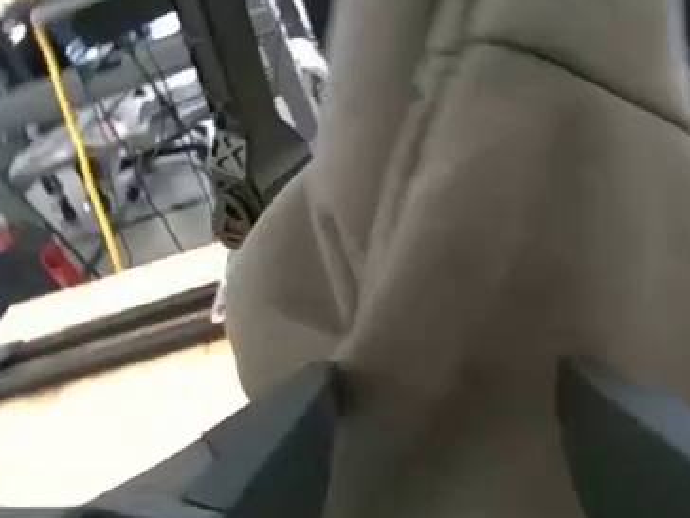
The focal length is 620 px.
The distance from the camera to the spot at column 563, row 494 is 11.1 centimeters.
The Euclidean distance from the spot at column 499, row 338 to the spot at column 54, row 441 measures 56.3 centimeters.
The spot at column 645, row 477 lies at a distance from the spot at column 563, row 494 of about 4.2 centimeters.
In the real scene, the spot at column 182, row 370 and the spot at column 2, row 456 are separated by 17.5 centimeters, point to point.
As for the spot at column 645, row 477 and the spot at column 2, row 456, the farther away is the spot at column 2, row 456.
